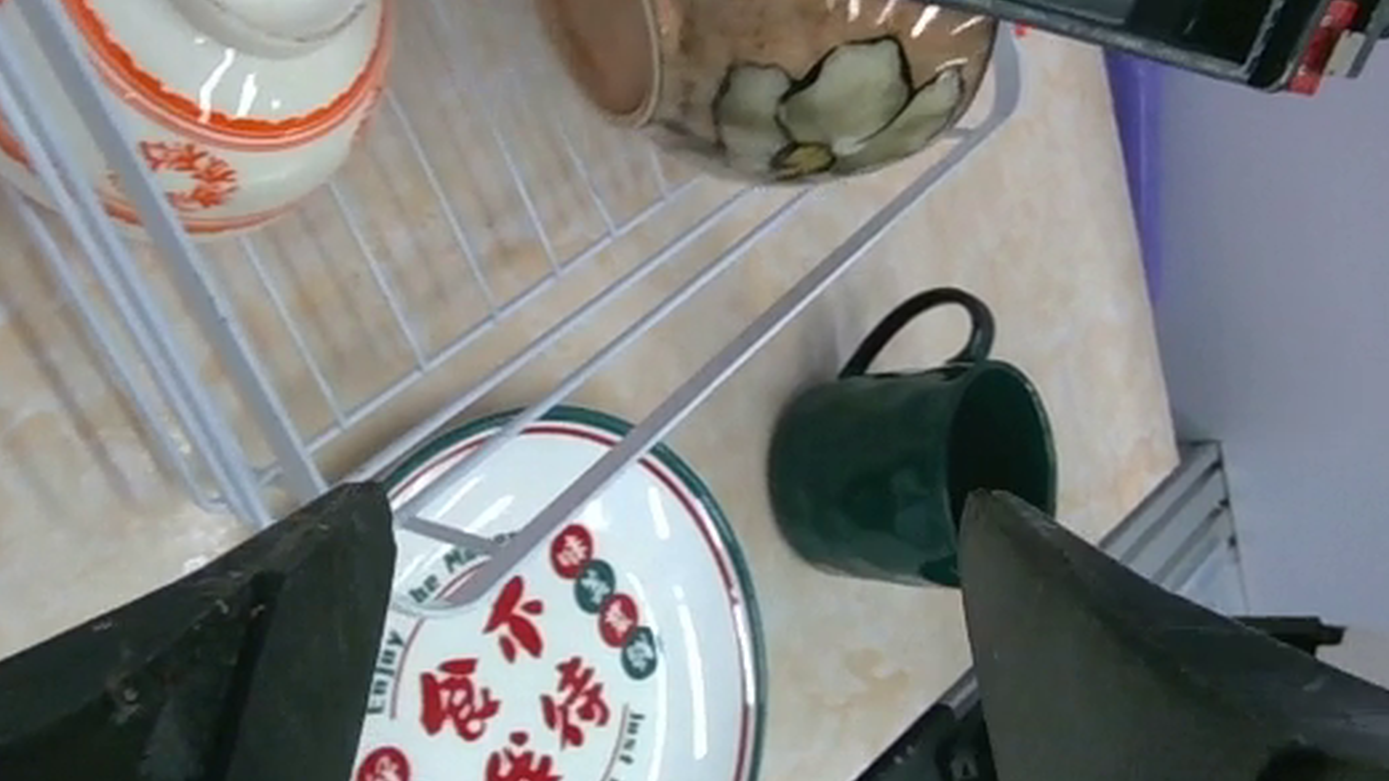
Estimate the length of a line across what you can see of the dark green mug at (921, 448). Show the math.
True span ≈ 11.5 cm
Opposite edges: (792, 546), (1022, 373)
Apparent span = √((1022 − 792)² + (546 − 373)²) = 288 px
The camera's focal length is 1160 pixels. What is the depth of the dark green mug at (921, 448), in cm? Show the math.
Distance = focal length × true span ÷ apparent span = 1160 × 11.5 ÷ 288 = 46.3 cm
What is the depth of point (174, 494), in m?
0.302
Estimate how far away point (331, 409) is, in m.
0.336
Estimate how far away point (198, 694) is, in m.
0.090
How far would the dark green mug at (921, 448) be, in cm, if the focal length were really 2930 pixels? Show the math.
Distance = focal length × true span ÷ apparent span = 2930 × 11.5 ÷ 288 = 117.0 cm
